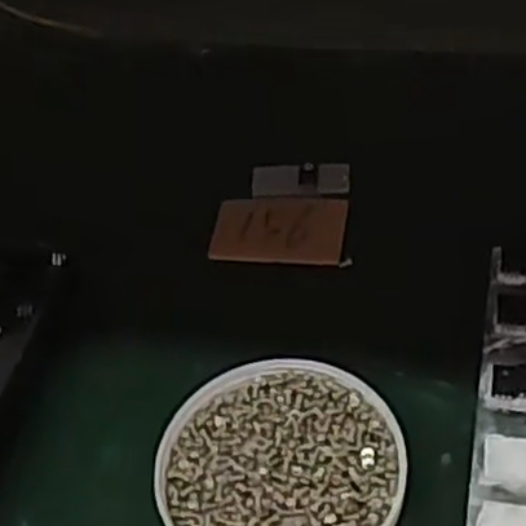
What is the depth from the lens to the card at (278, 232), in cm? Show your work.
Edge pixels: (214, 227), (345, 233)
Physical span across the line of sight ≈ 6.6 cm
Span in the image = sqrt((345 - 214)^2 + (233 - 227)^2) = 131 px
Focal length ≈ 940 px
Depth = focal length * physical span / span in the image = 940 * 6.6 / 131 = 47.4 cm
